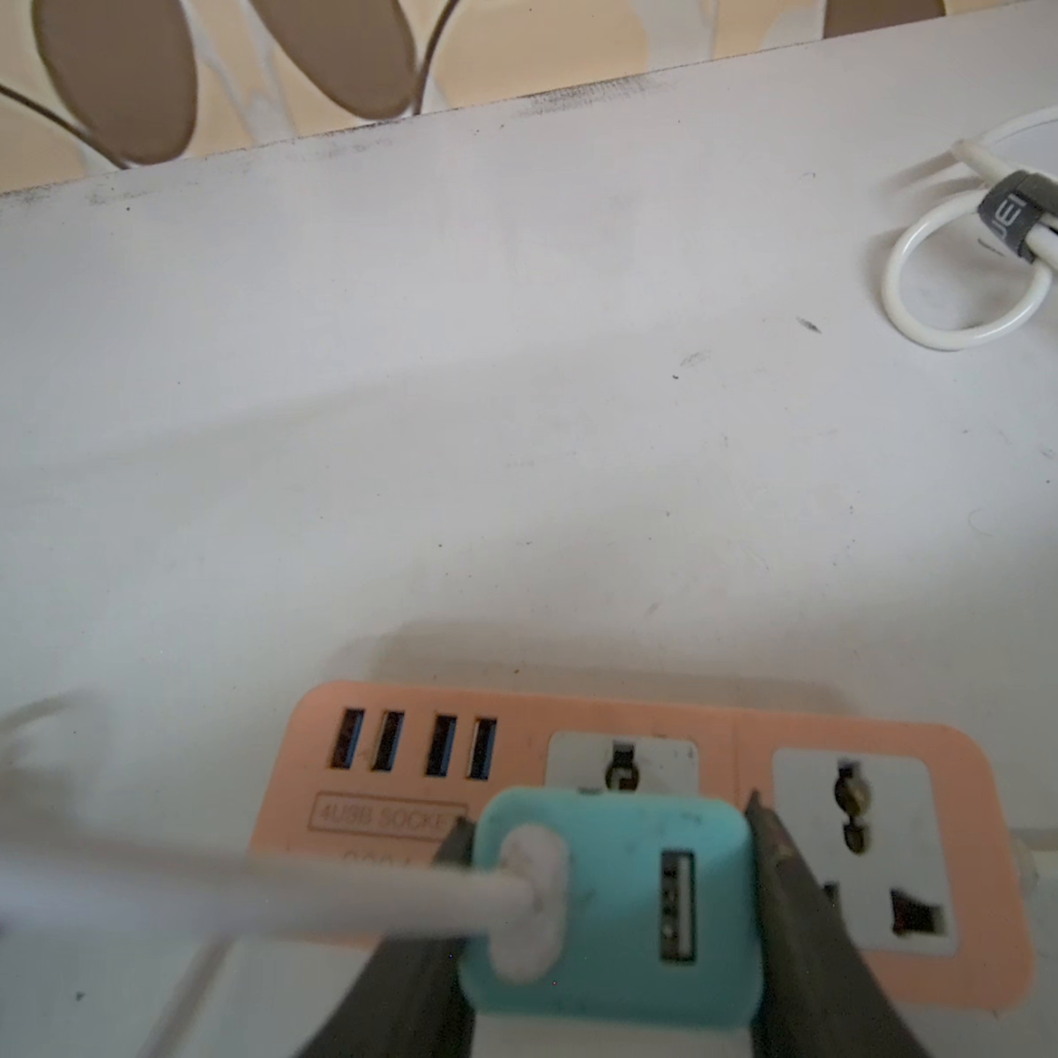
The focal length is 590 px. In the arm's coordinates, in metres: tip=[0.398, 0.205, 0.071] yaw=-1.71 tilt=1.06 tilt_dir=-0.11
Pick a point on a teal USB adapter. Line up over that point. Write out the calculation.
Teal USB adapter: at (619, 924)
Spot straight below the gripper: (604, 856)
Error right in the image ≈ 0.002 m
Error up in the image ≈ -0.010 m
Image right, in the arm's axes = (cos(yaw), sin(yaw)) = (cos(-1.71), sin(-1.71)) = (-0.139, -0.990)
Image up, in the arm's axes = (-sin(yaw), cos(yaw)) = (0.990, -0.139)
Move = error right × image right + error up × image up = 0.002 × (-0.139, -0.990) + (-0.010) × (0.990, -0.139) = (-0.010, -0.001) m
Target = tip + move = (0.398, 0.205) + (-0.010, -0.001) = (0.388, 0.204) m
Length of the move = √((-0.010)² + (-0.001)²) = 0.010 m
Lined up to begin with (within 0.02 m)? 0.010 < 0.02, so yes
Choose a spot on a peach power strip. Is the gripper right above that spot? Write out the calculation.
Peach power strip: at (968, 924)
Spot straight below the gripper: (604, 856)
Error right in the image ≈ 0.071 m
Error up in the image ≈ -0.007 m
Image right, in the arm's axes = (cos(yaw), sin(yaw)) = (cos(-1.71), sin(-1.71)) = (-0.139, -0.990)
Image up, in the arm's axes = (-sin(yaw), cos(yaw)) = (0.990, -0.139)
Move = error right × image right + error up × image up = 0.071 × (-0.139, -0.990) + (-0.007) × (0.990, -0.139) = (-0.017, -0.069) m
Target = tip + move = (0.398, 0.205) + (-0.017, -0.069) = (0.381, 0.136) m
Length of the move = √((-0.017)² + (-0.069)²) = 0.071 m
Lined up (within 0.02 m)? 0.071 ≥ 0.02, so no
